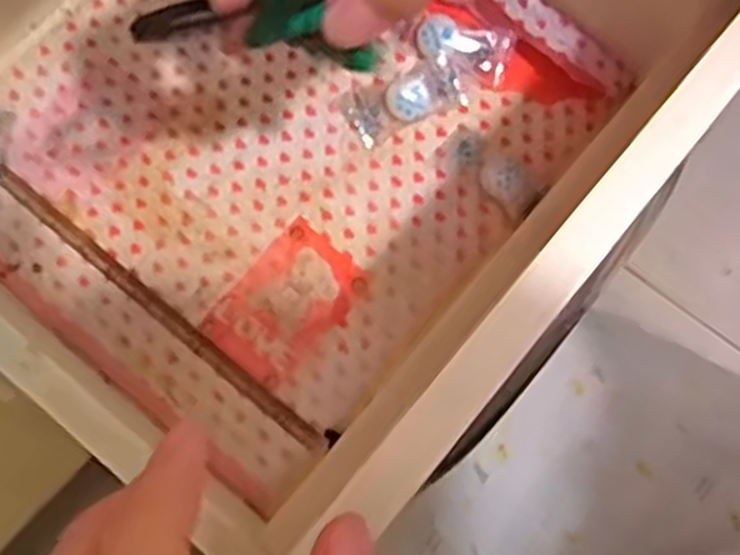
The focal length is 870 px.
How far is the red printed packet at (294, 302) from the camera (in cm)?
35.2
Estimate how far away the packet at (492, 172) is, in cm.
36.9
